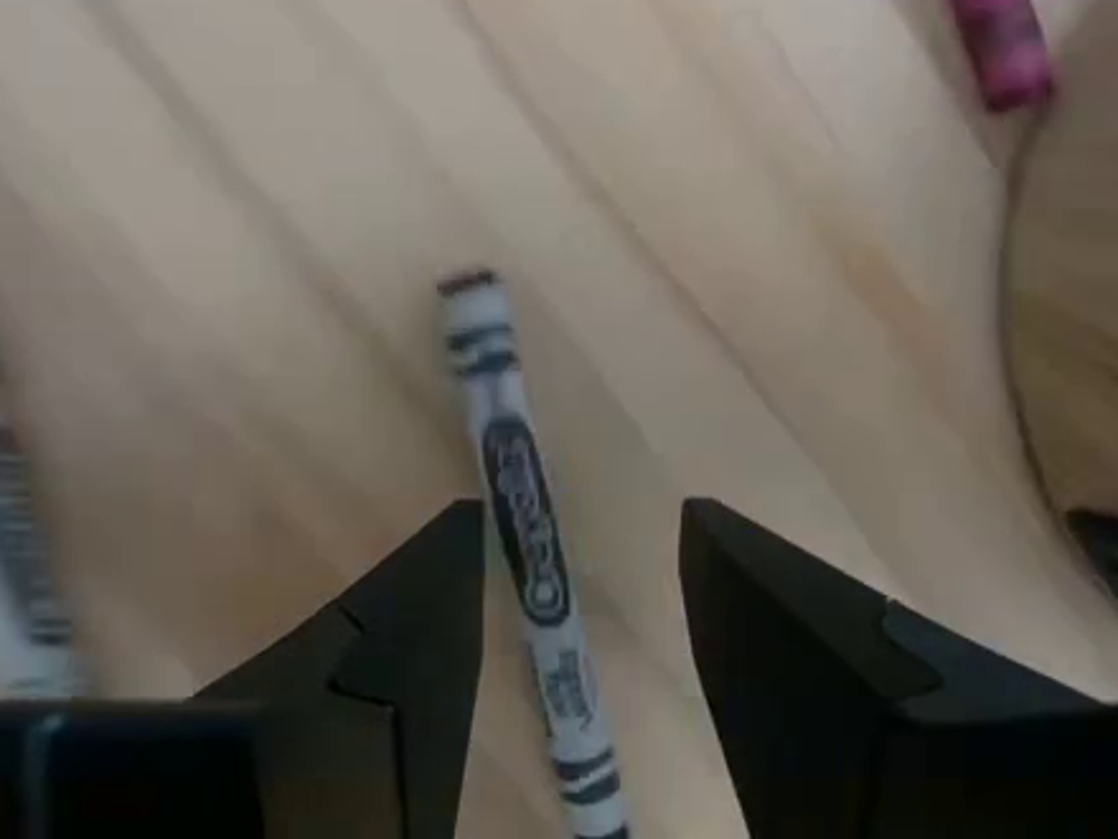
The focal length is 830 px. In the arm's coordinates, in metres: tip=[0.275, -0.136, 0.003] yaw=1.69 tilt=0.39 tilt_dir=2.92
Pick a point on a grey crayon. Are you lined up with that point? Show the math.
Grey crayon: at (522, 504)
Going straight down, the gripper lands at: (577, 514)
Error right in the picture: about -0.009 m
Error up in the picture: about 0.002 m
Picture right, in the arm's axes = (cos(yaw), sin(yaw)) = (cos(1.69), sin(1.69)) = (-0.119, 0.993)
Picture up, in the arm's axes = (-sin(yaw), cos(yaw)) = (-0.993, -0.119)
Move = error right * picture right + error up * picture up = -0.009 * (-0.119, 0.993) + 0.002 * (-0.993, -0.119) = (-0.001, -0.009) m
Target = tip + move = (0.275, -0.136) + (-0.001, -0.009) = (0.274, -0.145) m
Length of the move = sqrt((-0.001)^2 + (-0.009)^2) = 0.009 m
Lined up (within 0.02 m)? 0.009 < 0.02, so yes
